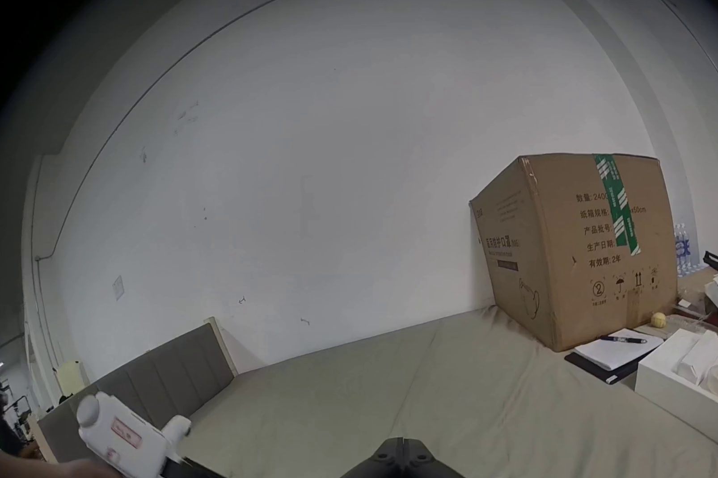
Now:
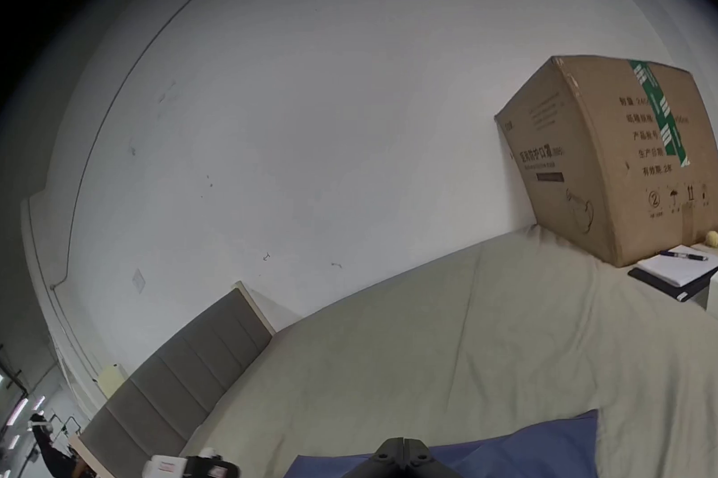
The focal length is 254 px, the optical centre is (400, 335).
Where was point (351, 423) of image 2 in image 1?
[294, 470]
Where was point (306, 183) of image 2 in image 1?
[290, 239]
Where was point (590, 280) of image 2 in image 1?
[527, 364]
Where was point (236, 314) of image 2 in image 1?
[203, 347]
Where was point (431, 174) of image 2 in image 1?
[403, 250]
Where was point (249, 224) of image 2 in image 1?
[232, 265]
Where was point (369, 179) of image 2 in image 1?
[347, 246]
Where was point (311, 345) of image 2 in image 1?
[269, 394]
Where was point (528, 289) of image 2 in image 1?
[469, 369]
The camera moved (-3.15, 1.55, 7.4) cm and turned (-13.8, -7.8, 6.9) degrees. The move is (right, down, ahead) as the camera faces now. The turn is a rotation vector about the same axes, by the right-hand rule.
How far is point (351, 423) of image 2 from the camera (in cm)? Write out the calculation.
In image 1: (294, 470)
Lens distortion: too large to triangulate
Depth ≈ 44.0 cm
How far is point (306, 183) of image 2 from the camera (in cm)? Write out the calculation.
In image 1: (290, 239)
Lens distortion: too large to triangulate
Depth ≈ 97.4 cm
